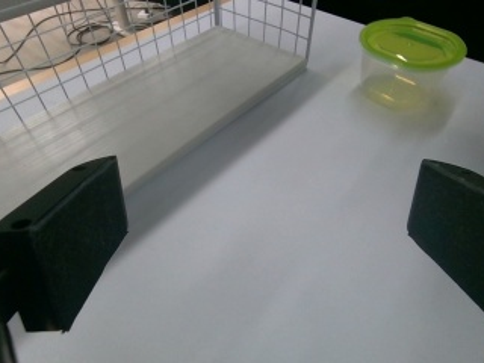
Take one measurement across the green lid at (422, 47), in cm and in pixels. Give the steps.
Physical span ≈ 10.1 cm
Opposite edges: (365, 28), (460, 61)
Apparent span = √((460 - 365)² + (61 - 28)²) = 101 px
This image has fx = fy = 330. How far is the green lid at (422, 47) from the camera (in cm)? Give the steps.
Distance = focal length · physical span / apparent span = 330 · 10.1 / 101 = 33.0 cm
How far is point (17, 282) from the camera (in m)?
0.063
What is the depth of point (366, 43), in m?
0.341
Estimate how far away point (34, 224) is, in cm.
6.1
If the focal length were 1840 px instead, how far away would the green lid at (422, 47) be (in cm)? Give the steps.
Distance = focal length · physical span / apparent span = 1840 · 10.1 / 101 = 184.0 cm
